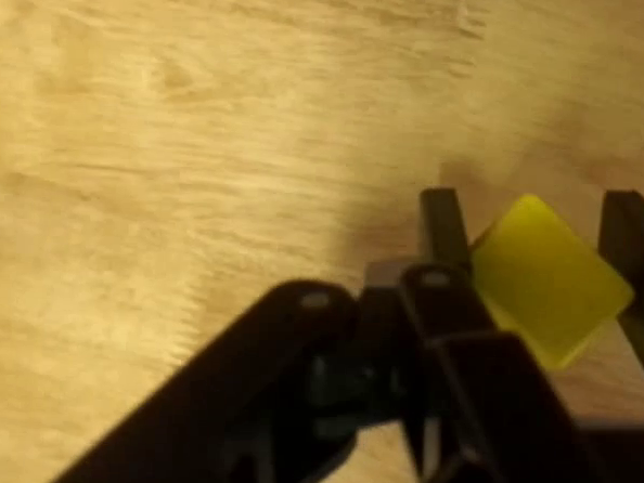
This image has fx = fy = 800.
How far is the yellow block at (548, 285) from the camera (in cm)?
15.2
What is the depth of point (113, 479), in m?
0.084
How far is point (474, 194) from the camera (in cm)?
20.4
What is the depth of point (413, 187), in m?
0.204
